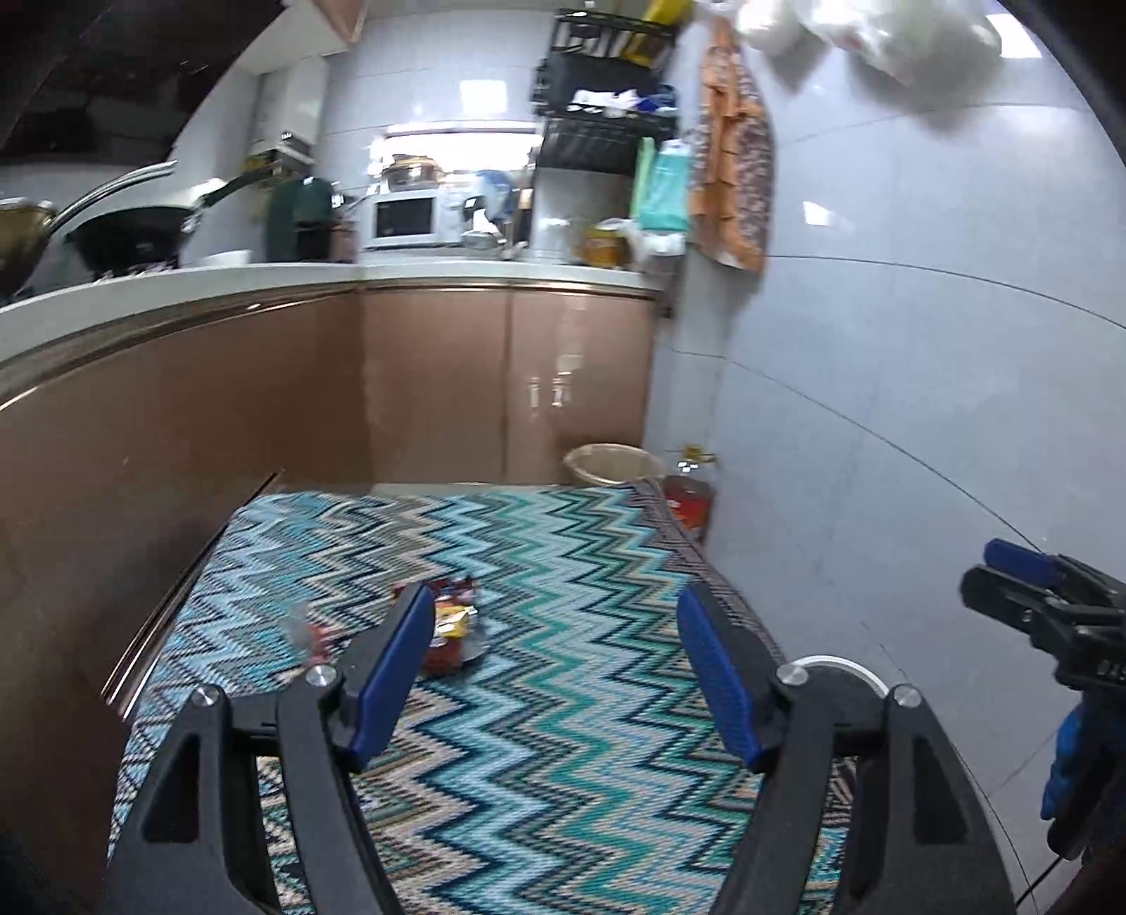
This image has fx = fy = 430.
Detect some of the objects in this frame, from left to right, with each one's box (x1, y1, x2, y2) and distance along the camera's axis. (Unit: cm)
- teal cloth: [113, 481, 854, 915], 25.3 cm
- white microwave: [360, 187, 472, 250], 147.4 cm
- trash can: [563, 443, 665, 486], 128.7 cm
- cooking oil bottle: [664, 443, 716, 543], 119.3 cm

